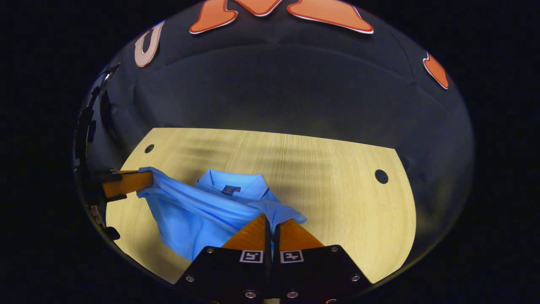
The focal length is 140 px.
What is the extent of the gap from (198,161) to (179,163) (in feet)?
0.233

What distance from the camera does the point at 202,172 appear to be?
33.0cm

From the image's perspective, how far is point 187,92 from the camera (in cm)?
29.7

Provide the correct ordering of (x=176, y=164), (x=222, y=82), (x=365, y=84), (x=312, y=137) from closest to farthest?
(x=365, y=84) < (x=222, y=82) < (x=176, y=164) < (x=312, y=137)

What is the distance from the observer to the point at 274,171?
13.29 inches

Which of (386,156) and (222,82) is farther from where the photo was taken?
(386,156)

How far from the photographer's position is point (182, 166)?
342 mm

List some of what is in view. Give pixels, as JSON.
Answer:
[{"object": "shirt", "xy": [202, 215]}]

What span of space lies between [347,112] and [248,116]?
0.912ft

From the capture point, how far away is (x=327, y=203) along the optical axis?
0.269 meters

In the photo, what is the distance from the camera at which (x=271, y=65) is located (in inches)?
8.73

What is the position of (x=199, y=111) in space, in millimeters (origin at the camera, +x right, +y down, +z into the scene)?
(-227, -160, 368)

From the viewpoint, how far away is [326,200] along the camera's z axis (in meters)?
0.274

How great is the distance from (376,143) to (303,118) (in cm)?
29.6

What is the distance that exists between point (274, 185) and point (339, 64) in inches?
13.26

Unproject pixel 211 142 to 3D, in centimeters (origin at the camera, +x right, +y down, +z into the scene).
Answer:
(-20.0, -4.9, 41.9)

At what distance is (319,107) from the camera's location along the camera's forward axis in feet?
1.000

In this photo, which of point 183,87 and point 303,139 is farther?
point 303,139
